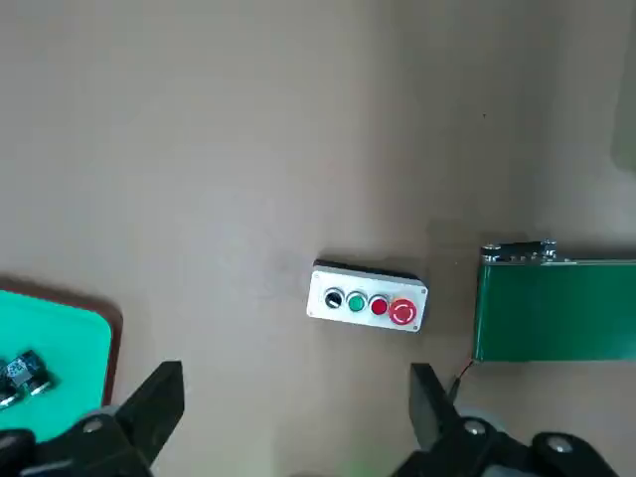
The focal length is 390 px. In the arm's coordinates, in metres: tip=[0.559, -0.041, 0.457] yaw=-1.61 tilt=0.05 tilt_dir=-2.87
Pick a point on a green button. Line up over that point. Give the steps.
Green button: at (356, 302)
Where the gripper would land: (314, 224)
Offset right in the image ≈ 0.060 m
Offset up in the image ≈ -0.104 m
Image right, in the arm's axes = (cos(yaw), sin(yaw)) = (cos(-1.61), sin(-1.61)) = (-0.039, -0.999)
Image up, in the arm's axes = (-sin(yaw), cos(yaw)) = (0.999, -0.039)
Move = offset right × image right + offset up × image up = 0.060 × (-0.039, -0.999) + (-0.104) × (0.999, -0.039) = (-0.106, -0.056) m
Goal = tip + move = (0.559, -0.041) + (-0.106, -0.056) = (0.453, -0.097) m
Distance to move = √((-0.106)² + (-0.056)²) = 0.120 m
Lined up before moving (within 0.02 m)? 0.120 ≥ 0.02, so no
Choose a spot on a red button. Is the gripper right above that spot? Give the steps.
Red button: at (402, 312)
Where the gripper would land: (314, 224)
Offset right in the image ≈ 0.125 m
Offset up in the image ≈ -0.115 m
Image right, in the arm's axes = (cos(yaw), sin(yaw)) = (cos(-1.61), sin(-1.61)) = (-0.039, -0.999)
Image up, in the arm's axes = (-sin(yaw), cos(yaw)) = (0.999, -0.039)
Move = offset right × image right + offset up × image up = 0.125 × (-0.039, -0.999) + (-0.115) × (0.999, -0.039) = (-0.120, -0.120) m
Goal = tip + move = (0.559, -0.041) + (-0.120, -0.120) = (0.439, -0.161) m
Distance to move = √((-0.120)² + (-0.120)²) = 0.170 m
Lined up (within 0.02 m)? 0.170 ≥ 0.02, so no
